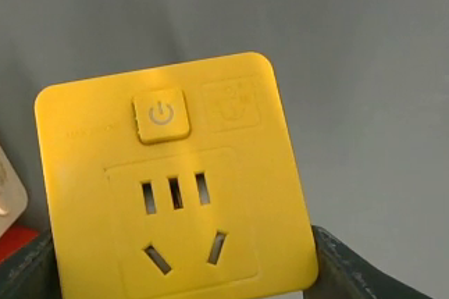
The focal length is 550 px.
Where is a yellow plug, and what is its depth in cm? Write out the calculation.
Location: (174, 194)
Edges: (51, 212), (296, 169)
Size in pixels = √((296 − 51)² + (212 − 169)²) = 249 px
Physical size ≈ 5.7 cm
Distance = focal length × physical size / size in pixels = 550 × 5.7 / 249 = 12.6 cm
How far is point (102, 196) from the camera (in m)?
0.122
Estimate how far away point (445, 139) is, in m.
0.229
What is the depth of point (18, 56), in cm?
23.3
